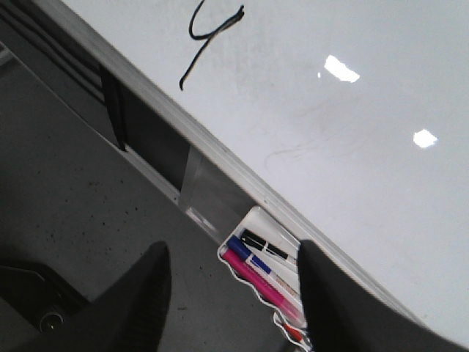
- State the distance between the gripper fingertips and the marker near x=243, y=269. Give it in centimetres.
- Approx. 33.9 centimeters
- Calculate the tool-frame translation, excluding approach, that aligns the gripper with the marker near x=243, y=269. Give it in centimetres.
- Right: 1.1 centimeters; down: 20.2 centimeters
